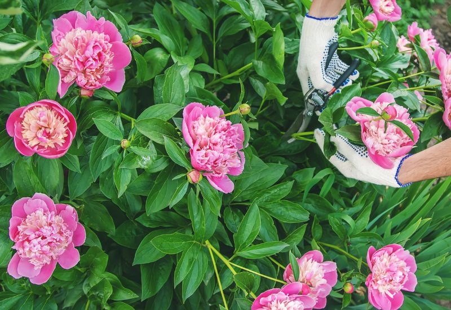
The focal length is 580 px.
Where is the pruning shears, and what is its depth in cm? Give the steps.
Pixel: (318, 97)
Edge pixels: (288, 142), (354, 59)
Size in the image = √((354 - 288)² + (142 - 59)²) = 106 px
Physical size ≈ 21.5 cm
Distance from the camera = focal length · physical size / size in the image = 580 · 21.5 / 106 = 117.6 cm
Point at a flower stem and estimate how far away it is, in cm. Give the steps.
Pixel: (257, 273)
Edge pixels: (229, 262), (286, 283)
Size in the image = √((286 - 229)² + (283 - 262)²) = 61 px
Physical size ≈ 10.0 cm
Distance from the camera = focal length · physical size / size in the image = 580 · 10.0 / 61 = 95.1 cm
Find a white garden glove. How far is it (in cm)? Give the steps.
Pixel: (359, 162)
Edge pixels: (314, 137), (407, 185)
Size in the image = √((407 - 314)² + (185 - 137)²) = 105 px
Physical size ≈ 20.1 cm
Distance from the camera = focal length · physical size / size in the image = 580 · 20.1 / 105 = 111.0 cm
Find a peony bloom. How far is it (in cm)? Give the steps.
Pixel: (43, 237)
Edge pixels: (34, 282), (51, 199)
Size in the image = √((51 - 34)² + (282 - 199)²) = 85 px
Physical size ≈ 13.1 cm
Distance from the camera = focal length · physical size / size in the image = 580 · 13.1 / 85 = 89.4 cm
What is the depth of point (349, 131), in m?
1.033
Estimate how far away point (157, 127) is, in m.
0.902
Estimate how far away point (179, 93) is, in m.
0.965
